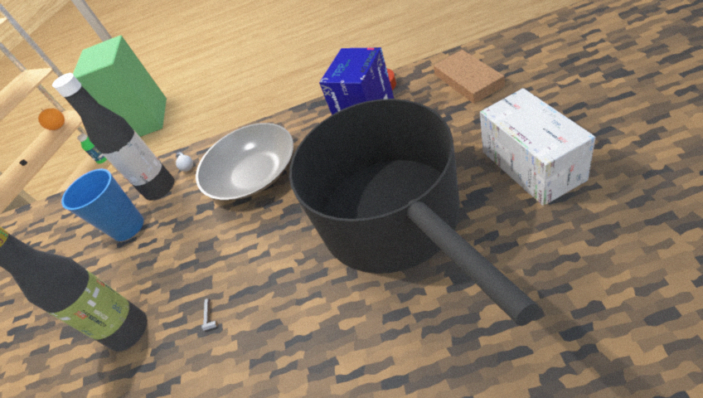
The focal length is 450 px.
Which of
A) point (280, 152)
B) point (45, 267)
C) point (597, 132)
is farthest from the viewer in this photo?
point (280, 152)

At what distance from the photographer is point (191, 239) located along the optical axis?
0.692 metres

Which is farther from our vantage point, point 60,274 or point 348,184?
point 348,184

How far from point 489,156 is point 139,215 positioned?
1.832ft

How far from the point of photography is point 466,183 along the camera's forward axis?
61.6cm

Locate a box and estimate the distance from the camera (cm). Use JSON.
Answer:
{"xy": [469, 76], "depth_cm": 72.6}

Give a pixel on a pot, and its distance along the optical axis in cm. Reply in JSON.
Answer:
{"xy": [381, 179], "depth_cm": 65.8}

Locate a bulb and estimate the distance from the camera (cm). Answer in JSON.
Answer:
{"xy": [183, 162], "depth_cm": 78.3}

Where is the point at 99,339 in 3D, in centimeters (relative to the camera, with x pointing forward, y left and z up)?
(56.6, 31.6, -17.6)

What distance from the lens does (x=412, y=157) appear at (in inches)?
25.96

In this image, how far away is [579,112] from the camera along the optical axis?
0.643 m

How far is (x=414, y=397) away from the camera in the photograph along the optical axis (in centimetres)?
45.9

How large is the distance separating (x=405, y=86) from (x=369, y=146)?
192mm

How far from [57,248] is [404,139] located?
61.1 cm

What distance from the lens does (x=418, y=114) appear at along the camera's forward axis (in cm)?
58.4

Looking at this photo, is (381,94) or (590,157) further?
(381,94)

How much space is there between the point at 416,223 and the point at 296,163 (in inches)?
7.46

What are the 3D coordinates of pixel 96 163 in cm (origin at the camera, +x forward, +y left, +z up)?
(169.3, 95.7, 13.2)

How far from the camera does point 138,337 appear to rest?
1.955 feet

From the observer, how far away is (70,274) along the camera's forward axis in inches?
19.89

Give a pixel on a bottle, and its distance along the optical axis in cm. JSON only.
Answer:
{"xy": [117, 141], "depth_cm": 68.4}
